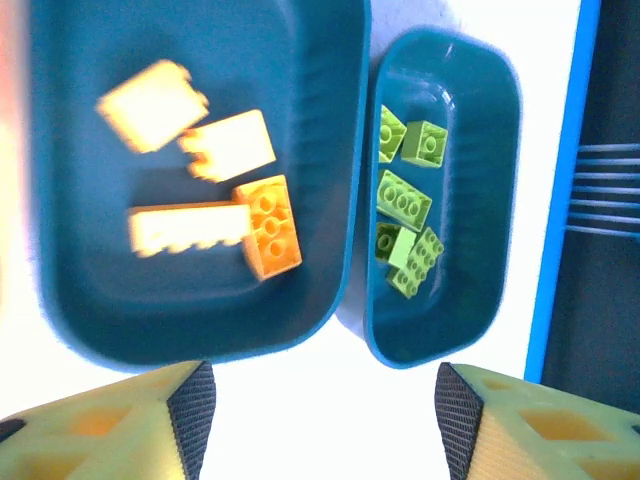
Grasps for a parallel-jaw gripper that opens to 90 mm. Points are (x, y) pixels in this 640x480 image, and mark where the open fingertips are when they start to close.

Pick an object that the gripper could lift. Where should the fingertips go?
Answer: [[126, 165], [170, 57]]

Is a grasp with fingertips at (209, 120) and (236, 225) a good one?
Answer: No

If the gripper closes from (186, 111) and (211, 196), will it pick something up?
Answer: No

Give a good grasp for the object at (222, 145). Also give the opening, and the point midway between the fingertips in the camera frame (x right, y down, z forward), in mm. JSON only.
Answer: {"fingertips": [[216, 104], [240, 182]], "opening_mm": 51, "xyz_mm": [-58, -60, 248]}

